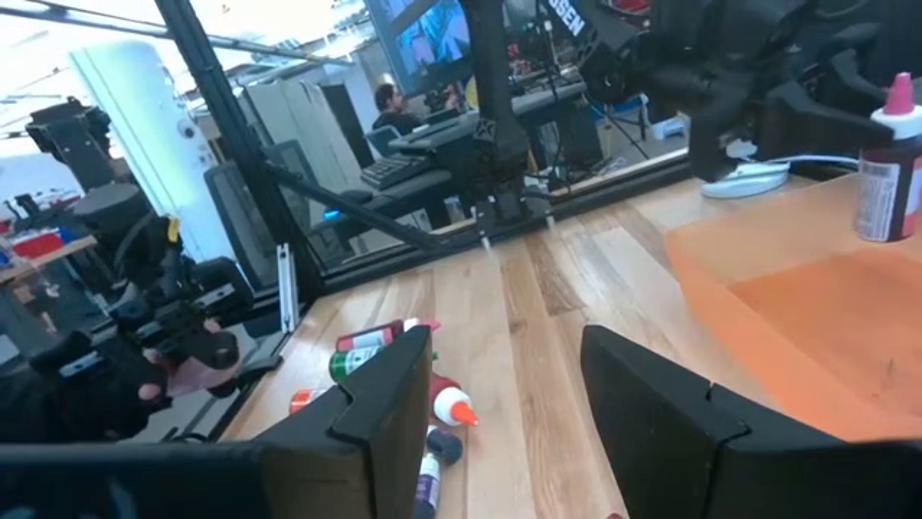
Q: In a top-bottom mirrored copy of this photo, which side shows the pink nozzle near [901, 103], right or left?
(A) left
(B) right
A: B
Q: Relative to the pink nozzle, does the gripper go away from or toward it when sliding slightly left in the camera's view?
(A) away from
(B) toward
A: A
